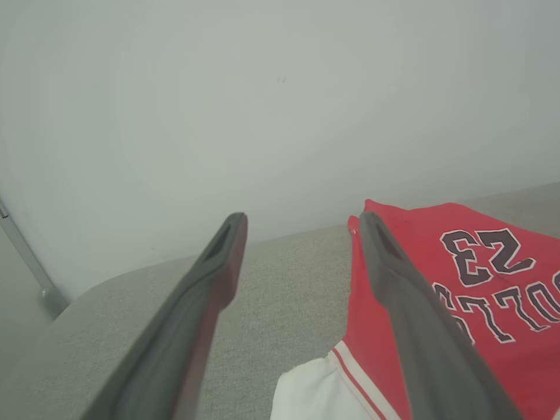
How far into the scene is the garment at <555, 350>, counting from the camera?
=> 8.1 inches.
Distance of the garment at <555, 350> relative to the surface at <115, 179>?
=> I get 29.5 inches.
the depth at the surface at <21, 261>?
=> Around 27.0 inches.
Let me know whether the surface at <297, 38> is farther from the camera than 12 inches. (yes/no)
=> yes
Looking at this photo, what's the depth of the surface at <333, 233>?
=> That's 18.8 inches.
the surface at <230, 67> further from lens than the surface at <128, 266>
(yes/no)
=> no
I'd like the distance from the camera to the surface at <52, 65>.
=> 21.8 inches from the camera.
